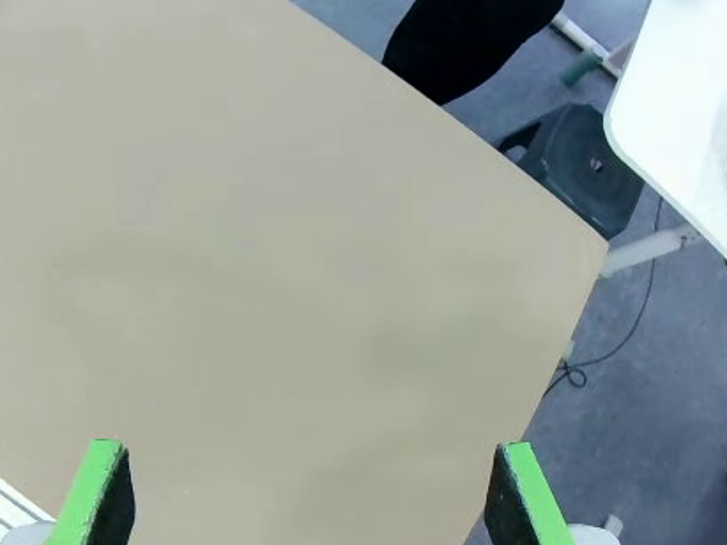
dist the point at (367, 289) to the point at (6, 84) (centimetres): 44
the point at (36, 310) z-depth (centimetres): 55
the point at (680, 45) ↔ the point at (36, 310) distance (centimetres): 100
